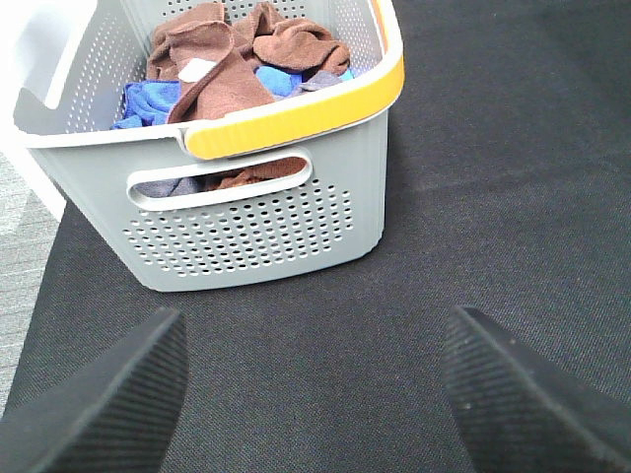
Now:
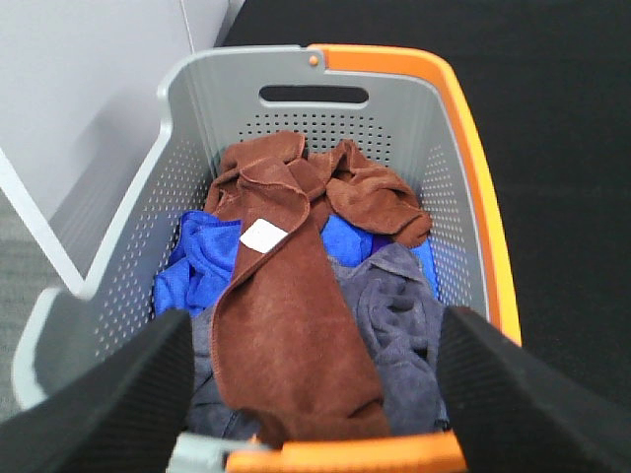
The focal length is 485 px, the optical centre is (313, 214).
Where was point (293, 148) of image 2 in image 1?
[214, 14]
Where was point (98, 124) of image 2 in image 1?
[30, 33]
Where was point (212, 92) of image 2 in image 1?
out of view
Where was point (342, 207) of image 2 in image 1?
[269, 55]
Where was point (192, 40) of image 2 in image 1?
out of view
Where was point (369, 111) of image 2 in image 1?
out of view
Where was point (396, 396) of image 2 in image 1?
hidden
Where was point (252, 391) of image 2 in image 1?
hidden
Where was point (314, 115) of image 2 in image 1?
out of view
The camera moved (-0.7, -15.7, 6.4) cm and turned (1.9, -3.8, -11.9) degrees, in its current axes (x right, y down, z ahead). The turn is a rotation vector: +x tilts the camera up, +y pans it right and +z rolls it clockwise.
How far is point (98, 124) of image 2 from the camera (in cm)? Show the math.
Match in image 1: (30, 33)
Lens distortion: small
Corrected for the turn = (30, 33) rotated by (-1.9, 3.8, 11.9) degrees = (114, 8)
Disparity in y = 8 - 124 = -116 px
Pixels from centre = 8 - 214 = -206 px
Depth = (focal length * move down - pixels from centre * move ahead) / disparity = (485 * (-15.7) - (-206) * 6.4) / (-116) = (-7614.5 - (-1318.4)) / (-116) = -6296.1 / (-116) = 54.3 cm
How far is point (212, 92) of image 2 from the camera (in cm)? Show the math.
Match in image 1: out of view, so can't triangulate
Estimated depth ≈ 49.5 cm
